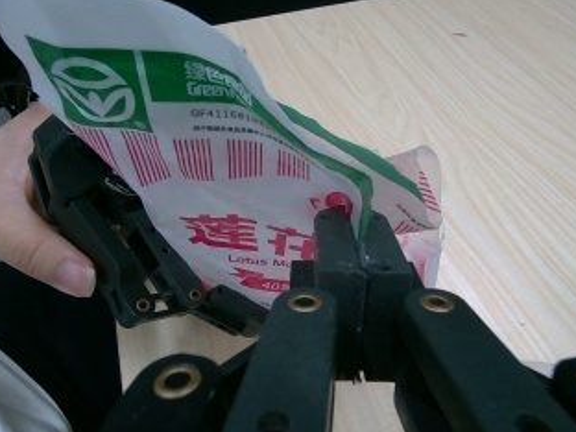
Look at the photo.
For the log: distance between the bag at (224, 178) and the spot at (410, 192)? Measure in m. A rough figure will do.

0.05 m

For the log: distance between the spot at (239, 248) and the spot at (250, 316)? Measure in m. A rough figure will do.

0.04 m

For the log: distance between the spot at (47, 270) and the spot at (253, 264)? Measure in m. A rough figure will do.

0.08 m

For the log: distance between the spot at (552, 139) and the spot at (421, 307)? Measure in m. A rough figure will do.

0.33 m

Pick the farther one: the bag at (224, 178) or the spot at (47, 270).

The spot at (47, 270)

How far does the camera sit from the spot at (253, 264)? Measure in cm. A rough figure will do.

16 cm

